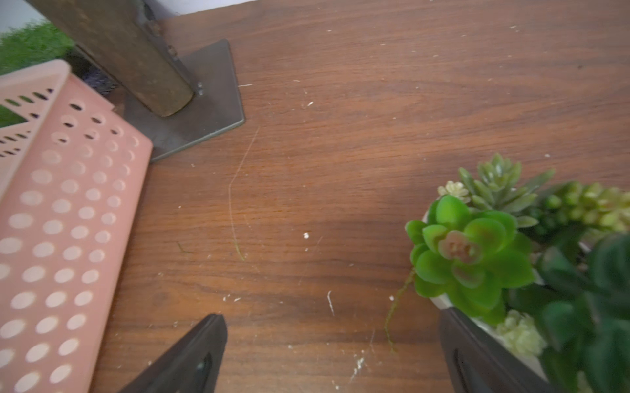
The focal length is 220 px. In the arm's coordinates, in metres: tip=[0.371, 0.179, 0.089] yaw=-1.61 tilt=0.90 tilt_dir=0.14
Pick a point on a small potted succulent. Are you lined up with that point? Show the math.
Small potted succulent: at (521, 254)
Spot straight below the gripper: (344, 315)
Error right in the picture: about 0.086 m
Error up in the picture: about 0.026 m
Picture right, in the arm's axes = (cos(yaw), sin(yaw)) = (cos(-1.61), sin(-1.61)) = (-0.039, -0.999)
Picture up, in the arm's axes = (-sin(yaw), cos(yaw)) = (0.999, -0.039)
Move = error right * picture right + error up * picture up = 0.086 * (-0.039, -0.999) + 0.026 * (0.999, -0.039) = (0.023, -0.087) m
Target = tip + move = (0.371, 0.179) + (0.023, -0.087) = (0.394, 0.092) m
Length of the move = sqrt(0.023^2 + (-0.087)^2) = 0.090 m
Lined up (within 0.02 m)? 0.090 >= 0.02, so no
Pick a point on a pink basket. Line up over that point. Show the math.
Pink basket: at (75, 156)
Spot straight below the gripper: (344, 315)
Error right in the picture: about -0.205 m
Error up in the picture: about 0.105 m
Picture right, in the arm's axes = (cos(yaw), sin(yaw)) = (cos(-1.61), sin(-1.61)) = (-0.039, -0.999)
Picture up, in the arm's axes = (-sin(yaw), cos(yaw)) = (0.999, -0.039)
Move = error right * picture right + error up * picture up = -0.205 * (-0.039, -0.999) + 0.105 * (0.999, -0.039) = (0.113, 0.201) m
Target = tip + move = (0.371, 0.179) + (0.113, 0.201) = (0.484, 0.380) m
Length of the move = sqrt(0.113^2 + 0.201^2) = 0.231 m
Lined up already (within 0.02 m)? 0.231 >= 0.02, so no
